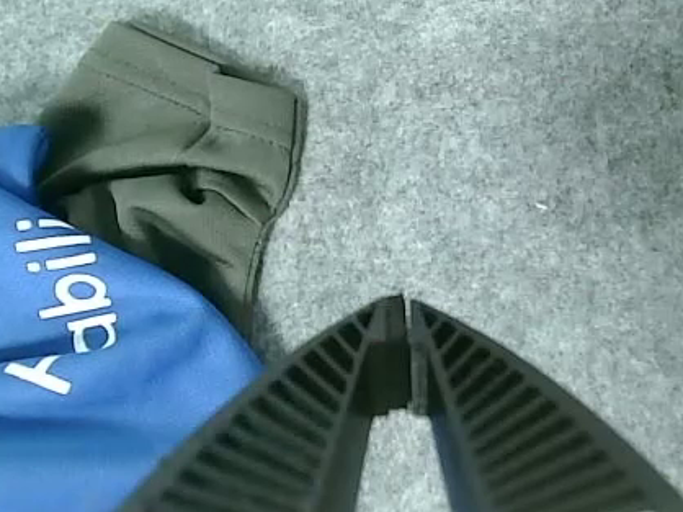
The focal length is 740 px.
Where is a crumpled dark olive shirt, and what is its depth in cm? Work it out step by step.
Position in the image: (175, 149)
Endpoints: (68, 81), (277, 218)
Span in pixels = √((277 − 68)² + (218 − 81)²) = 250 px
Real span ≈ 8.3 cm
Distance from the camera = focal length × real span ÷ span in pixels = 740 × 8.3 ÷ 250 = 24.6 cm
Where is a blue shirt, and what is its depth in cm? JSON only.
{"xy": [61, 421], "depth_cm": 20.2}
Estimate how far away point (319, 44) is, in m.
0.236
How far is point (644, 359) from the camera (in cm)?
21.2
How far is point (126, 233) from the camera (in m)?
0.221
